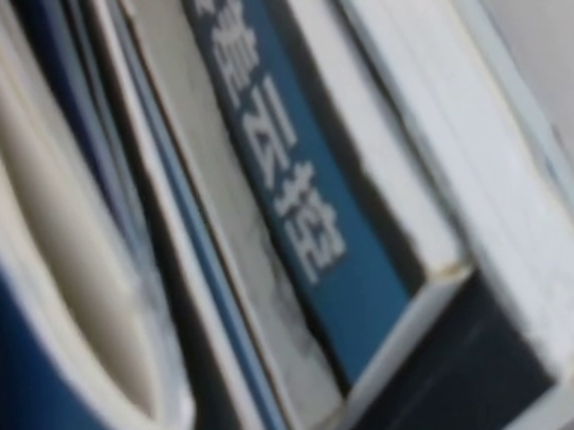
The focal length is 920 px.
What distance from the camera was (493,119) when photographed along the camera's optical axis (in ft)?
0.28

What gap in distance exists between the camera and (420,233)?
0.08 m

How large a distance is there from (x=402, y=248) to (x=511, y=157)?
0.01 metres

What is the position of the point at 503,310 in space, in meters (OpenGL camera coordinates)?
(0.018, -0.008, -0.075)

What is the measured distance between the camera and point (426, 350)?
0.278ft

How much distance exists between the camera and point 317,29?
3.50 inches

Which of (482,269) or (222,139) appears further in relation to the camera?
(222,139)

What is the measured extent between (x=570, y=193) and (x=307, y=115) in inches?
1.03

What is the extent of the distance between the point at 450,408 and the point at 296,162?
0.03 m

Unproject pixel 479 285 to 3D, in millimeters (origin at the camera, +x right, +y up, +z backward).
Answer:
(16, -6, -76)

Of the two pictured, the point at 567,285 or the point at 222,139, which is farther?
the point at 222,139

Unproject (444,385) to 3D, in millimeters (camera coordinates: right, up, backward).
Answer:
(15, -16, -85)

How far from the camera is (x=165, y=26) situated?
0.11m

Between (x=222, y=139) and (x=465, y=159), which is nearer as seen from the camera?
(x=465, y=159)

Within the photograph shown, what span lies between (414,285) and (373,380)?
0.052 ft

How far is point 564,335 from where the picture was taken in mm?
73

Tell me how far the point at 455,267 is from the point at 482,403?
0.046 feet

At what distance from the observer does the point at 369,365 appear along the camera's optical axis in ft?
0.29

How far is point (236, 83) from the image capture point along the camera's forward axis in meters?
0.10

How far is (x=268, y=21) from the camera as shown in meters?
0.10
